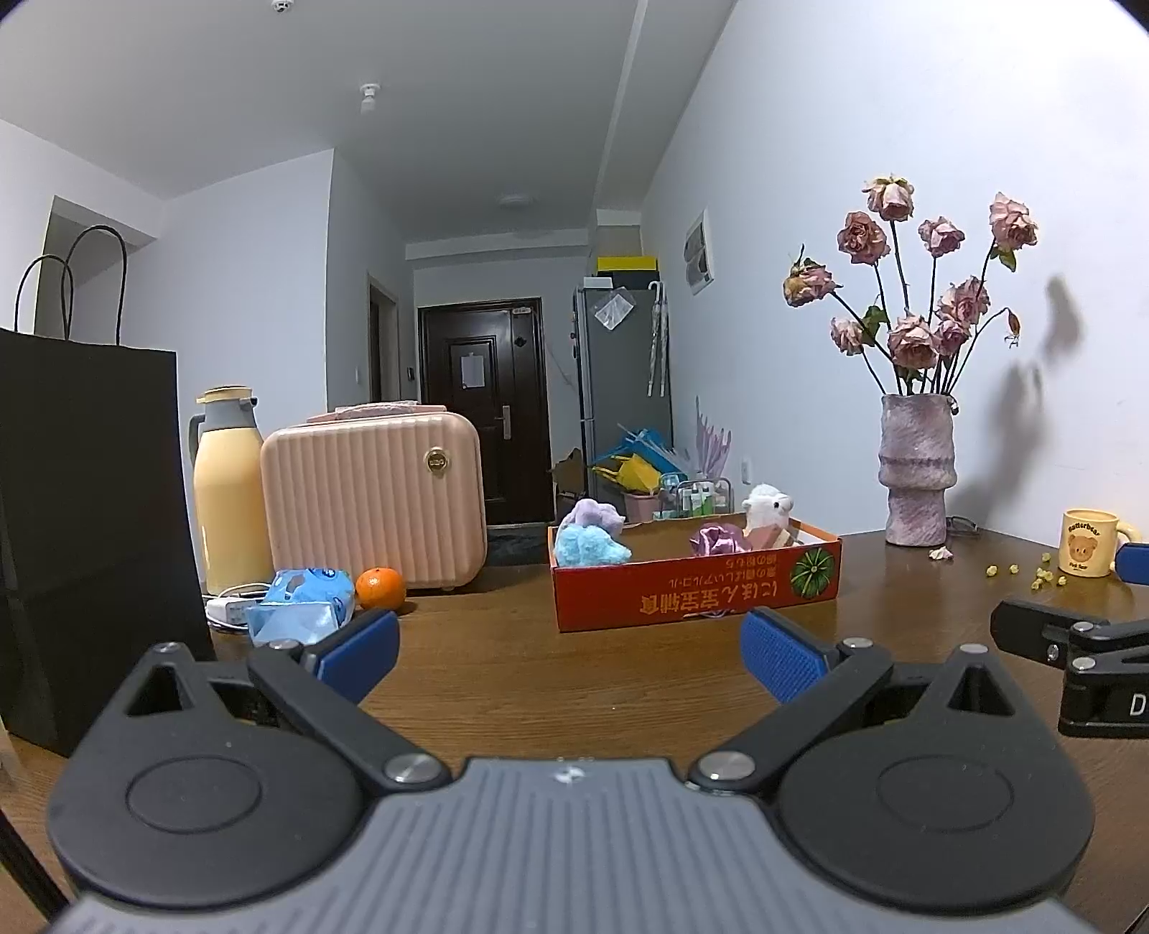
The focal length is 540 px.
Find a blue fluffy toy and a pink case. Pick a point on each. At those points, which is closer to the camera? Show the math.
Blue fluffy toy: pixel (580, 546), depth ≈ 54.7 cm
Pink case: pixel (357, 494), depth ≈ 65.6 cm
Comparison: 54.7 < 65.6
Answer: blue fluffy toy
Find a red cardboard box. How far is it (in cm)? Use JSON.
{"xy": [664, 585], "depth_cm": 53.6}
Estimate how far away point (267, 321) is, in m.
2.59
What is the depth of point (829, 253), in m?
1.26
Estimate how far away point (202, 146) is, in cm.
205.0
